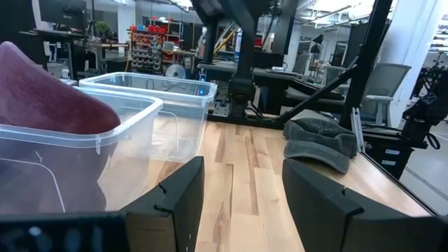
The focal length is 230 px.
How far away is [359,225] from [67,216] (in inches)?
2.47

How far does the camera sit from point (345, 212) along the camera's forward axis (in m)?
0.061

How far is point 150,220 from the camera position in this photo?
44mm

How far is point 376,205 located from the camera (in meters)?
0.064

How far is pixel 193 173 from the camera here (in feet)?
0.277

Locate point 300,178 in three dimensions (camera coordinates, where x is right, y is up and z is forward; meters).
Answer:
(0.028, -0.019, 0.086)

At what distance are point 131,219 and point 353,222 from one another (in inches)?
2.13

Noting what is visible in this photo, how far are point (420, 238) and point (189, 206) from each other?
2.26 inches

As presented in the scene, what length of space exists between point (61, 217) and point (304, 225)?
0.078m

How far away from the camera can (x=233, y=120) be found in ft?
2.482

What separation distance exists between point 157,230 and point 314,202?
54mm

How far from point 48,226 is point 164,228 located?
0.023 m

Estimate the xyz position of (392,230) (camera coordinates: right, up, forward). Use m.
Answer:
(0.035, -0.022, 0.047)

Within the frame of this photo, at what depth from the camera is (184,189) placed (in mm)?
70

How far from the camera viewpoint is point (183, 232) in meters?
0.068

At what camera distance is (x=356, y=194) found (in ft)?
0.228

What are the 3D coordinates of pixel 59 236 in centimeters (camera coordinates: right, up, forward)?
(-2.6, -1.7, 3.5)

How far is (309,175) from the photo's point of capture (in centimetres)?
8.5
